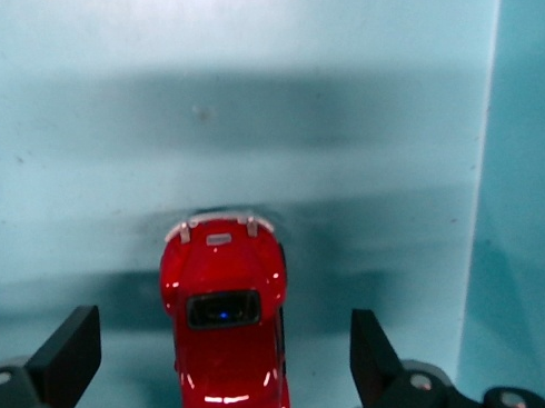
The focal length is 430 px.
### Please find the distance between the toy at [225, 328] and the gripper's fingertips.
The toy at [225, 328] is located 0.8 in from the end effector's fingertips.

